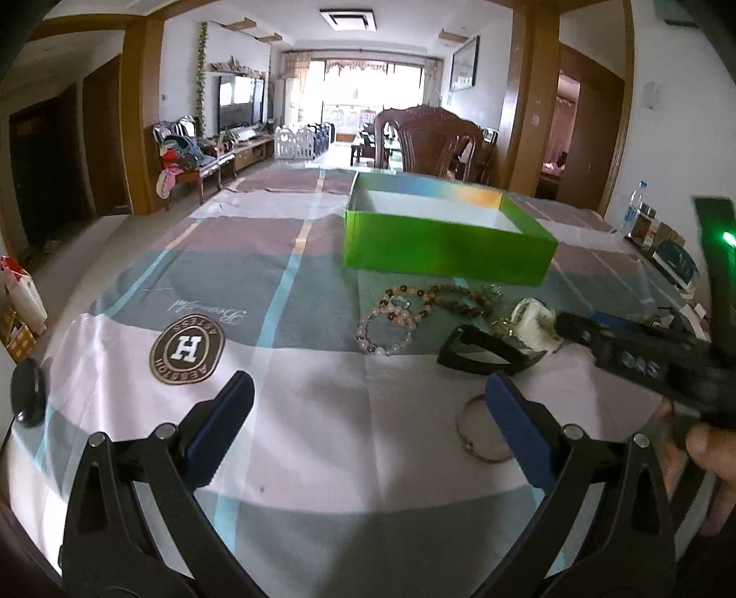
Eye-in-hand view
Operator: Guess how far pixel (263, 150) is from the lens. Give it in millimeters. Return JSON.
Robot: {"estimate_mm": 4115}
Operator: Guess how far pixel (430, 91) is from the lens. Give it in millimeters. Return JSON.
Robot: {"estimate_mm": 4664}
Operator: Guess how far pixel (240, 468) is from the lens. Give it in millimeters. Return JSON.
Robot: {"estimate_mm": 143}
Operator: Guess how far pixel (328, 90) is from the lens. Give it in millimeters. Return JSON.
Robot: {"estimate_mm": 4676}
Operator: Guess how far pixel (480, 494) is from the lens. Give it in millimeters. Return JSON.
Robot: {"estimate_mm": 141}
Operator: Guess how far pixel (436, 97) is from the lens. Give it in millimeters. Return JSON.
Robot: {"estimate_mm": 4737}
